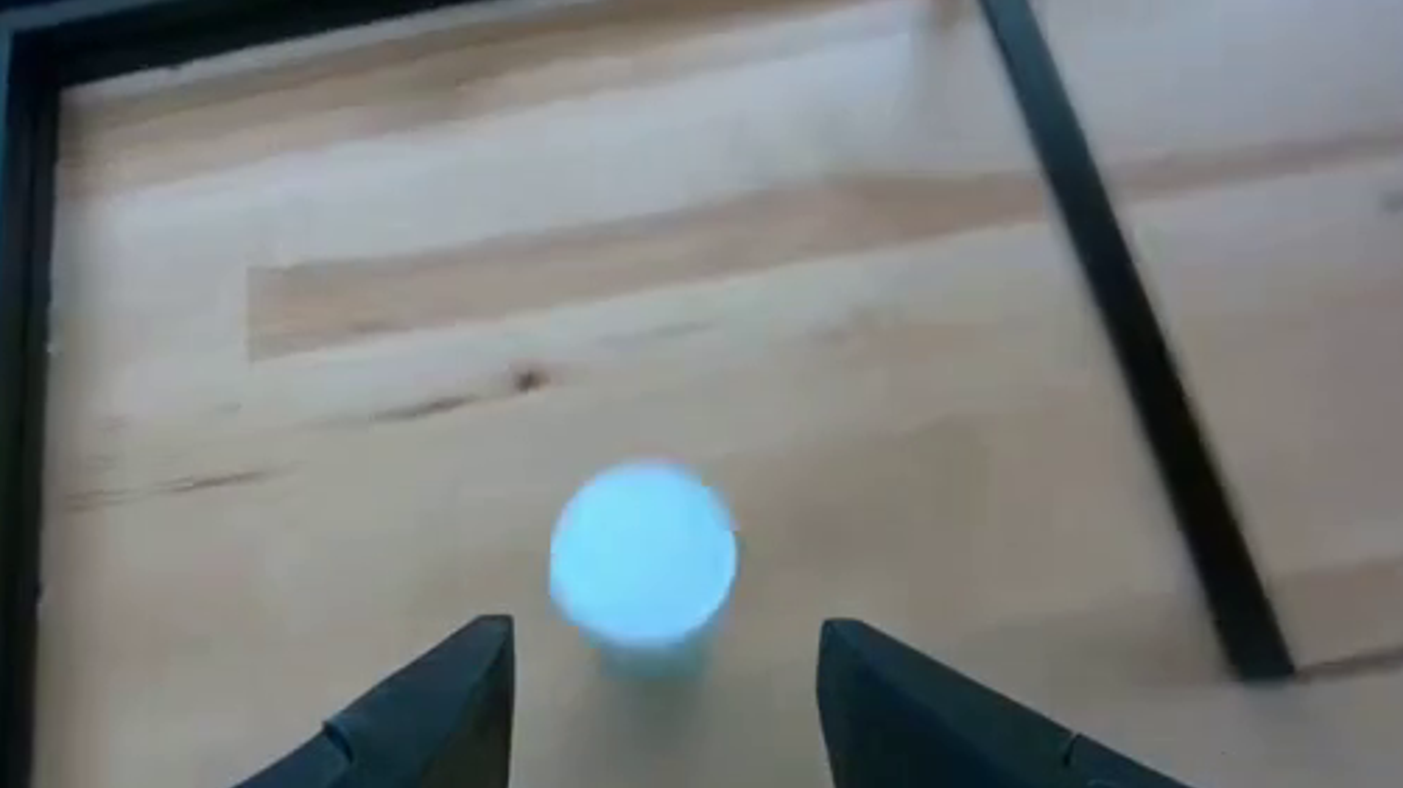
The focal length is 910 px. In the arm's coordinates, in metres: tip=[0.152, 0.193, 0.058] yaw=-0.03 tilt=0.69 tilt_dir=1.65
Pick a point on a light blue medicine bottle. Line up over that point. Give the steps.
Light blue medicine bottle: pixel (641, 554)
Spot straight below the gripper: (687, 724)
Gap right in the picture: about -0.006 m
Gap up in the picture: about 0.022 m
Picture right, in the arm's axes = (cos(yaw), sin(yaw)) = (cos(-0.03), sin(-0.03)) = (1.000, -0.030)
Picture up, in the arm's axes = (-sin(yaw), cos(yaw)) = (0.030, 1.000)
Move = gap right * picture right + gap up * picture up = -0.006 * (1.000, -0.030) + 0.022 * (0.030, 1.000) = (-0.005, 0.022) m
Goal = tip + move = (0.152, 0.193) + (-0.005, 0.022) = (0.147, 0.215) m
Length of the move = sqrt((-0.005)^2 + 0.022^2) = 0.023 m
Lined up before the move (within 0.02 m)? 0.023 >= 0.02, so no
